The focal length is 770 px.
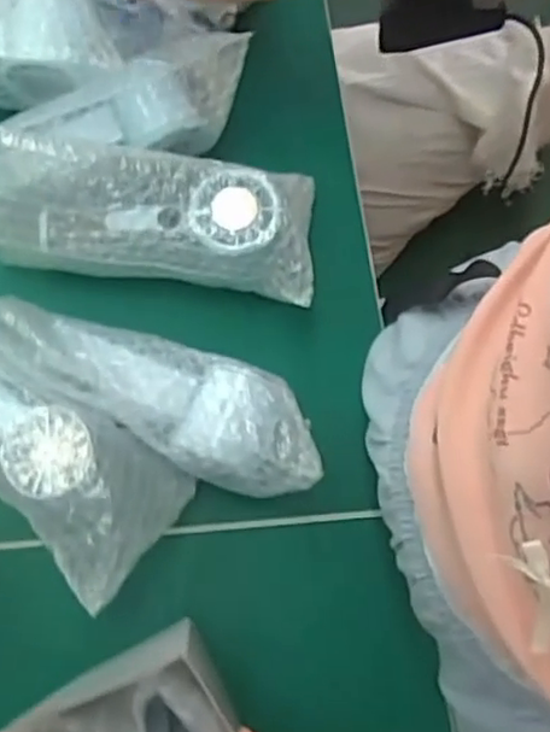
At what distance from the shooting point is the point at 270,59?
20.07 inches

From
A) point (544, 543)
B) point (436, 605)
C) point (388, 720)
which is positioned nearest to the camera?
point (544, 543)

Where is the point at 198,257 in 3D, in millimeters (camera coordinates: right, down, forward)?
(-49, -68, 472)

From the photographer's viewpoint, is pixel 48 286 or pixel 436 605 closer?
pixel 436 605

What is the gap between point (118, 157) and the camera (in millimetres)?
449

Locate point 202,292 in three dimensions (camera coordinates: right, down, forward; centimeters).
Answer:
(-5.1, -5.1, 51.5)

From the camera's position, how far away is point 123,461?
0.435 m

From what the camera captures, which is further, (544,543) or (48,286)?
(48,286)

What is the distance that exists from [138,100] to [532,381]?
303 mm

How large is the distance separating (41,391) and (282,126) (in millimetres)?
249

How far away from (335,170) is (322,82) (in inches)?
2.36

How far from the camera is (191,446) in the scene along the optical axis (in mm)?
431

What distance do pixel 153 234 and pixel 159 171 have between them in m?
0.039

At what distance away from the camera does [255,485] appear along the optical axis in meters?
0.443

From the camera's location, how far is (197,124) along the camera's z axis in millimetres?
500

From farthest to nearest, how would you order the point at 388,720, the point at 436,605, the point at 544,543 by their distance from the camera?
1. the point at 388,720
2. the point at 436,605
3. the point at 544,543

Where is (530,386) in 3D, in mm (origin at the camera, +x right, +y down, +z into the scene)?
(94, 7, 306)

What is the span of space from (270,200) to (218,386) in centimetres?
12.4

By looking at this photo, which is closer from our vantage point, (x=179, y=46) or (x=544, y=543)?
(x=544, y=543)

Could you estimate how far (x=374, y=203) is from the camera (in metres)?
1.198

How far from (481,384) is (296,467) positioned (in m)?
0.123

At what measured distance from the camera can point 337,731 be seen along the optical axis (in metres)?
0.474

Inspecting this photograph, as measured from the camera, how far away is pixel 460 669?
414mm
